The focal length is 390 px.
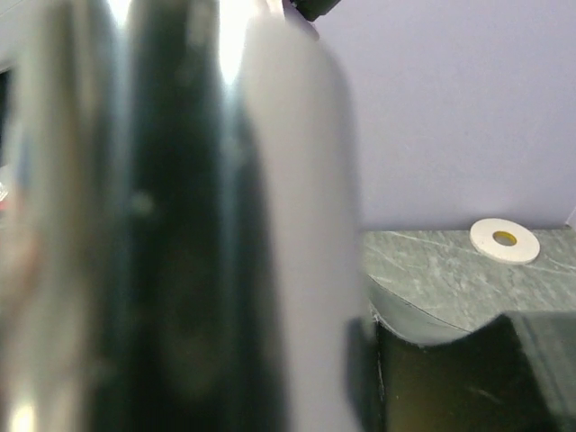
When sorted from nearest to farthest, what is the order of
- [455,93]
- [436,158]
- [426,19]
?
1. [426,19]
2. [455,93]
3. [436,158]

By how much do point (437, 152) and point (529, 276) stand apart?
0.879 ft

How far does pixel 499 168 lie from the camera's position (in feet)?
2.356

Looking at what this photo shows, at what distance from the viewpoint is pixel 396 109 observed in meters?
0.645

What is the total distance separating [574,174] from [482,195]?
16.9cm

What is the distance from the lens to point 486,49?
1.917 ft

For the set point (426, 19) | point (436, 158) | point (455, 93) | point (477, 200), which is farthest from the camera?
point (477, 200)

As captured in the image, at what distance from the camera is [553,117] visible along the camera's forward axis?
2.148 feet

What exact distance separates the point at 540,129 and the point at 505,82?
0.397 feet

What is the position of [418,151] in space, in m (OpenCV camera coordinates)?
(0.232, -0.115, 0.695)

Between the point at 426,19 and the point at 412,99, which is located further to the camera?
the point at 412,99

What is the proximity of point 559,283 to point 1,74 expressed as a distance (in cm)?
81.6

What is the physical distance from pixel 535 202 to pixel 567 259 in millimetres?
125

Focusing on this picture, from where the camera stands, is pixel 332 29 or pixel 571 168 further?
pixel 571 168

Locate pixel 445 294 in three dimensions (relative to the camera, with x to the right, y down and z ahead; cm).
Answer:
(26.2, 13.1, 64.6)

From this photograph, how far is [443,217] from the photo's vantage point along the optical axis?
78.8 cm

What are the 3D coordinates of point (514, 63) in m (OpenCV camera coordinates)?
(0.351, -0.237, 0.598)

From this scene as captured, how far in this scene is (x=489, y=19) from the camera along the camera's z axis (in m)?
0.558

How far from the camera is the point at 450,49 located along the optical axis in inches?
23.04

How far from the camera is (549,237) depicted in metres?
0.749

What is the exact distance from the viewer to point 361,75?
60.8 cm

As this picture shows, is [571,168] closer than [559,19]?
No

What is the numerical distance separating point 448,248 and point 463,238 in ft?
0.151
